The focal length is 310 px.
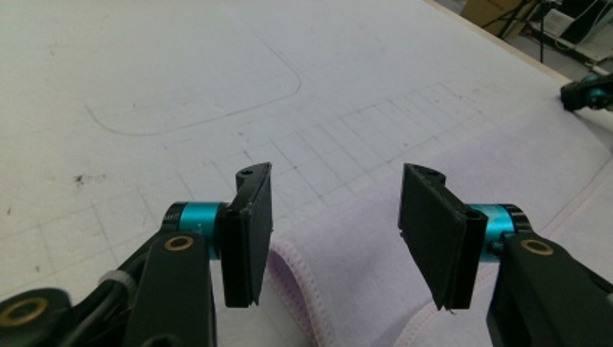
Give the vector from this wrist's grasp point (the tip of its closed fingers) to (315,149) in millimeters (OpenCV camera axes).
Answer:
(-4, -23, 85)

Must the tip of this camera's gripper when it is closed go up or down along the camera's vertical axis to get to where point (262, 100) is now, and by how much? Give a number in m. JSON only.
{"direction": "up", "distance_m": 0.058}

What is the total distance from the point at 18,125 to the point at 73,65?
0.189 ft

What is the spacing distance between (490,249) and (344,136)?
0.482 ft

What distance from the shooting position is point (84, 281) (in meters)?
0.12

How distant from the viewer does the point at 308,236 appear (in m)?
0.14

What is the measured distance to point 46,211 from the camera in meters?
0.13

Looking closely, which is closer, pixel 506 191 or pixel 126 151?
pixel 126 151

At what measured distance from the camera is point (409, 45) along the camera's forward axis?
34.6 centimetres

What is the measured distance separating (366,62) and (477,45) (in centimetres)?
20.6

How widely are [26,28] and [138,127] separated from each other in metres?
0.12

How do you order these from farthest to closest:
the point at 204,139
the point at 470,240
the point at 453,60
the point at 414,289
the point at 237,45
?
the point at 453,60 > the point at 237,45 > the point at 204,139 > the point at 414,289 > the point at 470,240

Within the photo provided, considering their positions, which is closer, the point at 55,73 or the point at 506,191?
the point at 55,73

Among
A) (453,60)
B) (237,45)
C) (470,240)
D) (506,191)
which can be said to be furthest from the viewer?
(453,60)

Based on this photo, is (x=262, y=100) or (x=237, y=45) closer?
(x=262, y=100)

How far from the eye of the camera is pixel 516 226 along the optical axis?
7.6cm

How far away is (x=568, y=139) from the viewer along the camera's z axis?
0.29 meters

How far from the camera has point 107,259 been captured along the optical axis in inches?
4.98

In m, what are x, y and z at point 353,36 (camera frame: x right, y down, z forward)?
(0.048, -0.142, 0.325)

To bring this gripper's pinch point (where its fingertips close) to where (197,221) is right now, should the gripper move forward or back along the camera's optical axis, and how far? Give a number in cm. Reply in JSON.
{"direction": "back", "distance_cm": 3.8}

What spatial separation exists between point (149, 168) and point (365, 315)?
0.413 ft

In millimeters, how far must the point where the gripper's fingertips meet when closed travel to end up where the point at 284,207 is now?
56

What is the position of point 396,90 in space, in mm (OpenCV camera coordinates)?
(78, -72, 273)

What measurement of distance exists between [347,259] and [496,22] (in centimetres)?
289.8

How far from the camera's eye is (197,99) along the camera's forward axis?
20.3 cm

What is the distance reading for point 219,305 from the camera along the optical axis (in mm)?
123

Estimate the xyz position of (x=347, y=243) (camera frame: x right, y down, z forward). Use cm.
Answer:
(2.0, 3.4, 15.0)
